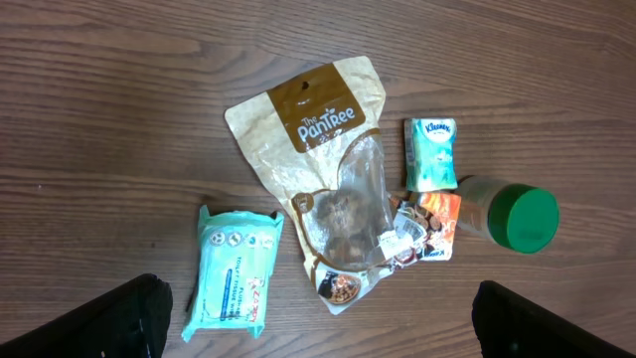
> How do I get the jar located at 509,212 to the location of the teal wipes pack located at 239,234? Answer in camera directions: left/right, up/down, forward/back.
Left: 25.0 cm, down: 1.9 cm, back: 0.7 cm.
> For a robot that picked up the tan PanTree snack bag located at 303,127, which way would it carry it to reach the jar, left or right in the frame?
Right.
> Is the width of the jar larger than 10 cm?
No.
